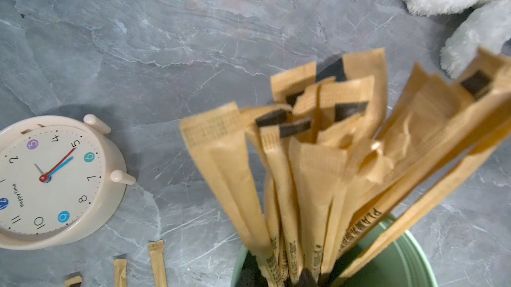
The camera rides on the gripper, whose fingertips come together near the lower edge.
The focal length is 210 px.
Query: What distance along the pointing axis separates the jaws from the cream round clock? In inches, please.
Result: 4.8
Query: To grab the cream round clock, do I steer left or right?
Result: left
